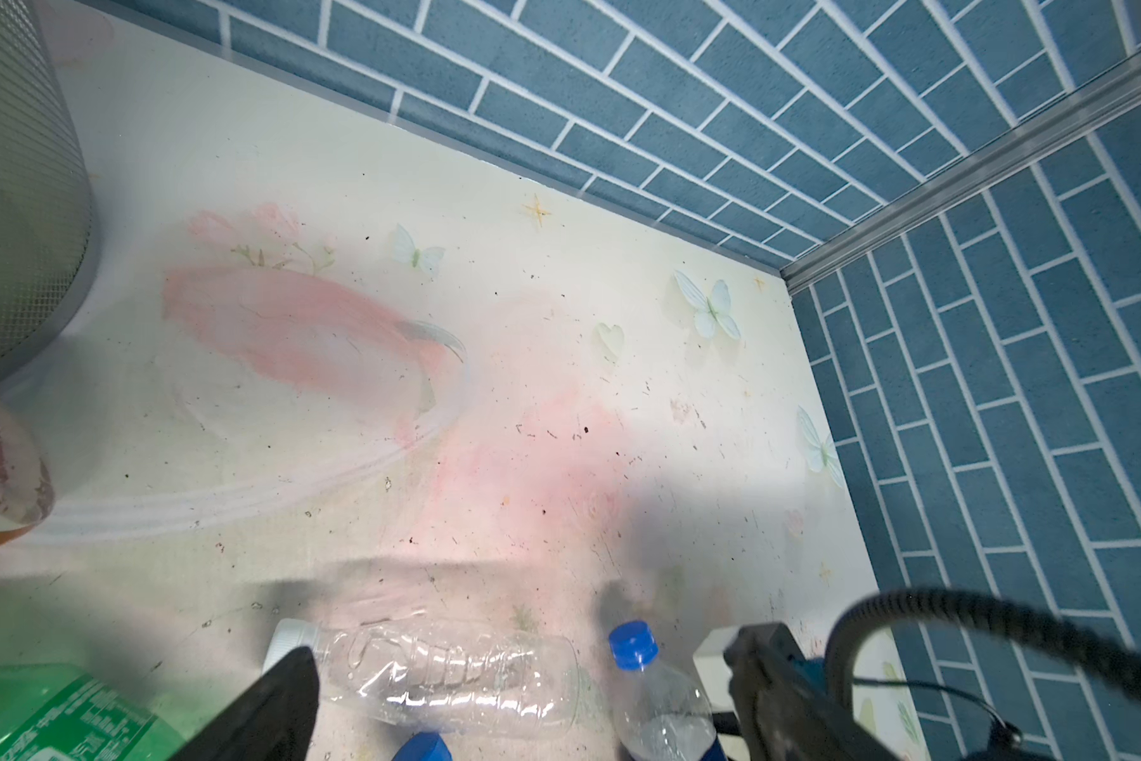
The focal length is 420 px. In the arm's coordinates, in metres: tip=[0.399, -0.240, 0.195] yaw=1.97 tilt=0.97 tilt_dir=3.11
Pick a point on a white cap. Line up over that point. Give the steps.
White cap: at (297, 632)
Going straight down, the gripper lands at: (349, 625)
Error right in the picture ≈ -0.028 m
Error up in the picture ≈ -0.001 m
Picture right, in the arm's axes = (cos(yaw), sin(yaw)) = (cos(1.97), sin(1.97)) = (-0.389, 0.921)
Picture up, in the arm's axes = (-sin(yaw), cos(yaw)) = (-0.921, -0.389)
Move = error right × picture right + error up × picture up = -0.028 × (-0.389, 0.921) + (-0.001) × (-0.921, -0.389) = (0.012, -0.025) m
New position = tip + move = (0.399, -0.240) + (0.012, -0.025) = (0.411, -0.265) m
Length of the move = √(0.012² + (-0.025)²) = 0.028 m
Lined up to begin with (within 0.02 m)? 0.028 ≥ 0.02, so no
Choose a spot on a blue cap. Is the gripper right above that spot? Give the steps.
Blue cap: at (631, 640)
Going straight down, the gripper lands at: (349, 625)
Error right in the picture ≈ 0.184 m
Error up in the picture ≈ -0.014 m
Picture right, in the arm's axes = (cos(yaw), sin(yaw)) = (cos(1.97), sin(1.97)) = (-0.389, 0.921)
Picture up, in the arm's axes = (-sin(yaw), cos(yaw)) = (-0.921, -0.389)
Move = error right × picture right + error up × picture up = 0.184 × (-0.389, 0.921) + (-0.014) × (-0.921, -0.389) = (-0.059, 0.175) m
New position = tip + move = (0.399, -0.240) + (-0.059, 0.175) = (0.340, -0.065) m
Length of the move = √((-0.059)² + 0.175²) = 0.185 m
Lined up (within 0.02 m)? 0.185 ≥ 0.02, so no
